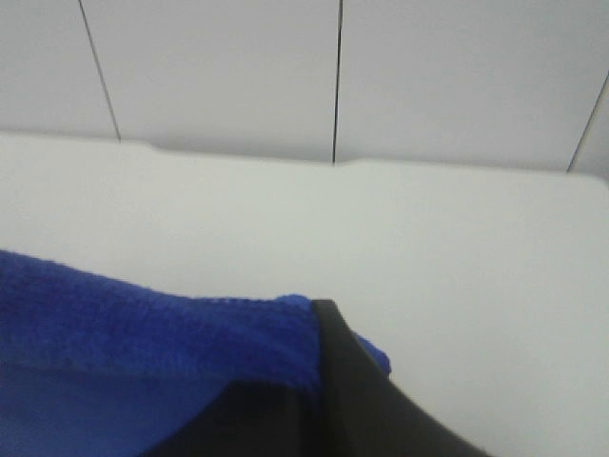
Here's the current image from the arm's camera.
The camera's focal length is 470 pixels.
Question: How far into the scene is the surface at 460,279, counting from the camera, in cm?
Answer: Estimated at 51.2 centimetres.

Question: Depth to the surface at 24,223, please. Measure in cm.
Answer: Its depth is about 57.7 centimetres.

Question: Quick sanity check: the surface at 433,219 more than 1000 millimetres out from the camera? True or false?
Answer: False.

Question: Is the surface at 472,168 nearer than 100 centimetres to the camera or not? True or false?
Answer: True.

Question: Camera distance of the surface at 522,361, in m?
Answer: The surface at 522,361 sits about 0.439 metres away.

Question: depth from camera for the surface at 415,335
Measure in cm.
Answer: It's roughly 45.9 centimetres from the lens.

